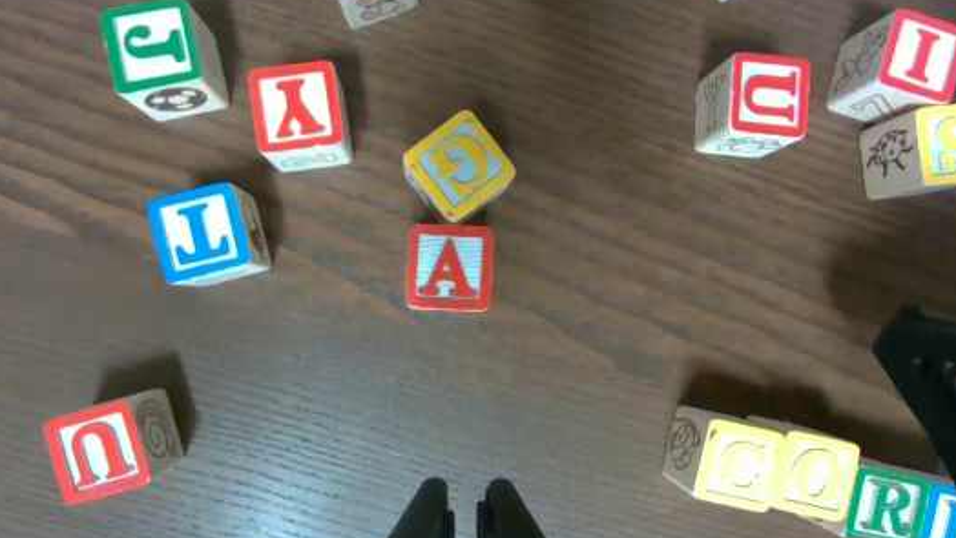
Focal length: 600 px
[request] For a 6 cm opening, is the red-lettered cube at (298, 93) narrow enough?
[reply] yep
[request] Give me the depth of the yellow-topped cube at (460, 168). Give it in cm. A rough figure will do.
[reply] 21
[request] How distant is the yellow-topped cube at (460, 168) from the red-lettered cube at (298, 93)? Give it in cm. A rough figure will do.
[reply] 6
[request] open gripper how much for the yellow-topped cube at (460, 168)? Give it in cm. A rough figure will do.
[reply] 3
